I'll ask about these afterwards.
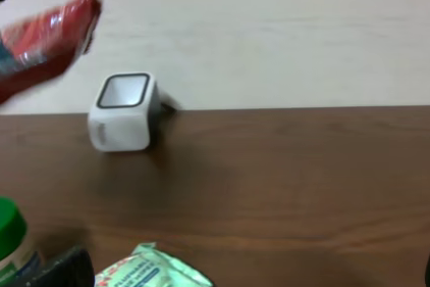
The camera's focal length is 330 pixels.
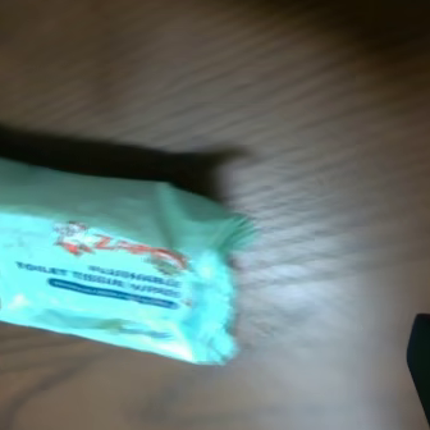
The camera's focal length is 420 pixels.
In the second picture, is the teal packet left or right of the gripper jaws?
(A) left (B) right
(A)
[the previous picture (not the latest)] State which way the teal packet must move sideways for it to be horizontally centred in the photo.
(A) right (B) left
(A)
